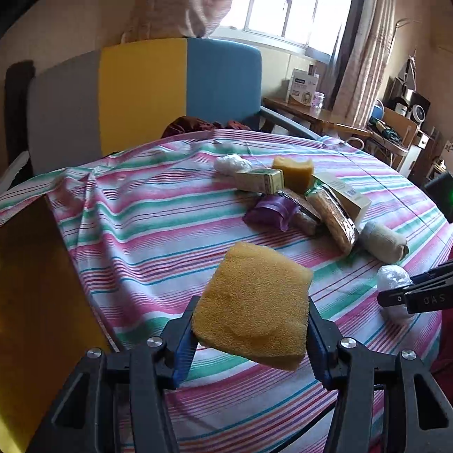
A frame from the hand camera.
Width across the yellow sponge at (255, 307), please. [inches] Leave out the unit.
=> 2.2
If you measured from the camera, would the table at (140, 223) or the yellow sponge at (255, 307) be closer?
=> yellow sponge
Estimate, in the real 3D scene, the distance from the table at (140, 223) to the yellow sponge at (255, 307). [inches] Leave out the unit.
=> 8.2
